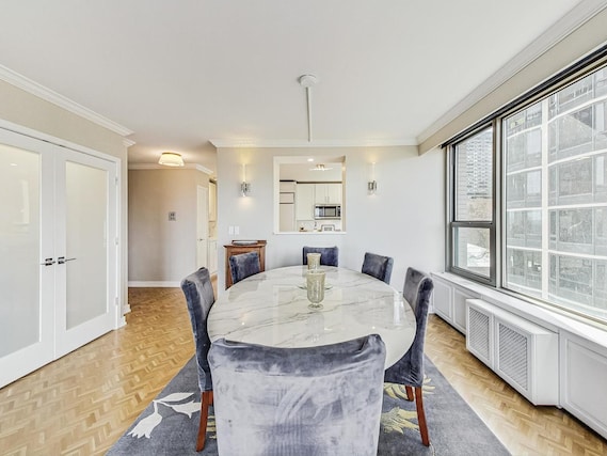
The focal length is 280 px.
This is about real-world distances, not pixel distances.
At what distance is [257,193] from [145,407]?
116 inches

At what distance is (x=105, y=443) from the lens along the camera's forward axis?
1783 mm

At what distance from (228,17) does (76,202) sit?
2729mm

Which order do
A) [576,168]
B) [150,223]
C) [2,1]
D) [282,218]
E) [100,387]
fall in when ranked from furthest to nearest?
[282,218] → [150,223] → [100,387] → [576,168] → [2,1]

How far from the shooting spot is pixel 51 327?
2.90m

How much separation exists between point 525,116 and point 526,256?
1286 millimetres

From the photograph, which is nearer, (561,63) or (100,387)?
(561,63)

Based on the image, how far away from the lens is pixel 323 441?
31.4 inches

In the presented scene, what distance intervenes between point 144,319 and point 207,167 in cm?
346

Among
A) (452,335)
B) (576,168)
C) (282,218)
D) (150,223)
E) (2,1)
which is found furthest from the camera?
(282,218)

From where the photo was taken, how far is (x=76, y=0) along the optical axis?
165 centimetres

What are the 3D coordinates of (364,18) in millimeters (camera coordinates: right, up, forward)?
(380, 1291, 1733)

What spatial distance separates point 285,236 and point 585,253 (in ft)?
11.0

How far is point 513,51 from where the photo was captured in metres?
2.06

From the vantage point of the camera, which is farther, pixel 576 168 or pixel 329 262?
pixel 329 262

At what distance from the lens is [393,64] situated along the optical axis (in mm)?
2228

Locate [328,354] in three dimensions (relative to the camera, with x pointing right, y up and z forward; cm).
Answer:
(7, -35, 79)

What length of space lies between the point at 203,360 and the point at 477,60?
2.89 metres

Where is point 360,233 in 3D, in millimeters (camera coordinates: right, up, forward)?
(877, -83, 4300)

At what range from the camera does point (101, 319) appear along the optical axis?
3.55m

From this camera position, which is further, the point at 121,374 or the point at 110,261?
the point at 110,261

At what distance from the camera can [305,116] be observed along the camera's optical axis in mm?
3374

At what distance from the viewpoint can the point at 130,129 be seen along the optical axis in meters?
3.88
